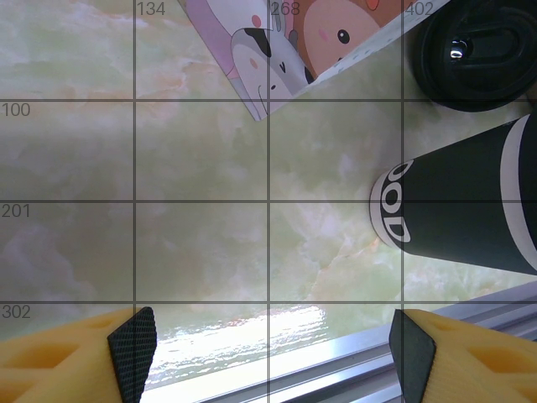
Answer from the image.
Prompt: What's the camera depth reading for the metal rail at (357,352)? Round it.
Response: About 22 cm

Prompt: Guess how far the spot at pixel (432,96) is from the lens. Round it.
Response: About 25 cm

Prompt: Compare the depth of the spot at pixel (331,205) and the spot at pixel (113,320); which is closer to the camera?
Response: The spot at pixel (113,320)

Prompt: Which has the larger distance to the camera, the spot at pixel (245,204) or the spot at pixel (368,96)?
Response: The spot at pixel (368,96)

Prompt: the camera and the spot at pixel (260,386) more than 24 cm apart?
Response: No

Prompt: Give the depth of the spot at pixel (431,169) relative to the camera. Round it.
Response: About 18 cm

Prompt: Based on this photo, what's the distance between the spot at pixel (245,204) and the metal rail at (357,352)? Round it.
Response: About 12 cm

